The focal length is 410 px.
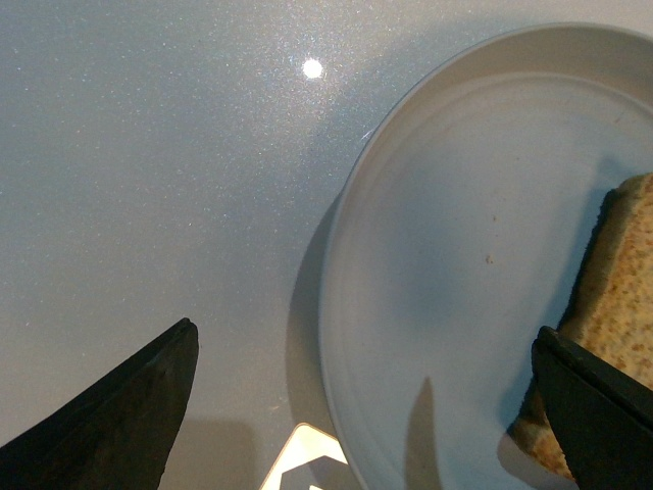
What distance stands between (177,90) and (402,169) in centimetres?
8.5

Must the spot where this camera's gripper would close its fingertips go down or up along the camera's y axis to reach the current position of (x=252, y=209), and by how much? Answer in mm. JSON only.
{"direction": "up", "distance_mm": 36}

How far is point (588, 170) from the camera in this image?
0.531ft

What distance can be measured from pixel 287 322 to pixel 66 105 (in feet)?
0.347

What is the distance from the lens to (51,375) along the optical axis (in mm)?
133

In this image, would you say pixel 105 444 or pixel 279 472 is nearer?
pixel 105 444

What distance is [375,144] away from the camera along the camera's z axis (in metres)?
0.133

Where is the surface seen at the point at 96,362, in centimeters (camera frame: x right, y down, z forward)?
(-7.7, 3.7, 13.5)

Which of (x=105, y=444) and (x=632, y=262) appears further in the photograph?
(x=632, y=262)

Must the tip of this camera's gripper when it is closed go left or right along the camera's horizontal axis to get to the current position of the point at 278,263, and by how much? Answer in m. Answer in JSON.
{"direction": "left", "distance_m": 0.026}

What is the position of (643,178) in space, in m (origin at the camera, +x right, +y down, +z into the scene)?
(0.117, -0.027, 0.149)

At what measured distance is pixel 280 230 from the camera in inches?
5.79

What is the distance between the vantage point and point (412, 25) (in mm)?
160

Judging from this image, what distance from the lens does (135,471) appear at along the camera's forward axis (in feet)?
0.250

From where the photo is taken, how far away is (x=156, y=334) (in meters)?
0.139

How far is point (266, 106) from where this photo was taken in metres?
0.149

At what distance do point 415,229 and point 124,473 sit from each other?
113 millimetres

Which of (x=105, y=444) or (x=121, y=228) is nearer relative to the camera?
(x=105, y=444)

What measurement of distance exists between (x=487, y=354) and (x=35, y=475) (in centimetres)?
13.9

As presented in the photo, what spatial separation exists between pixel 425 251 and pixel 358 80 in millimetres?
70

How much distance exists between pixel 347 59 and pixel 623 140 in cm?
11.6

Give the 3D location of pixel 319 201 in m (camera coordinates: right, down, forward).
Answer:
(-0.002, -0.018, 0.150)

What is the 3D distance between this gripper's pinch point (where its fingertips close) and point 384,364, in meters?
0.048

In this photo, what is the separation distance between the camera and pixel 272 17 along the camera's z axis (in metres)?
0.151

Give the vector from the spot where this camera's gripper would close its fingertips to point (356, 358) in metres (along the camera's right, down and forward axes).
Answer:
(0.002, 0.016, 0.039)
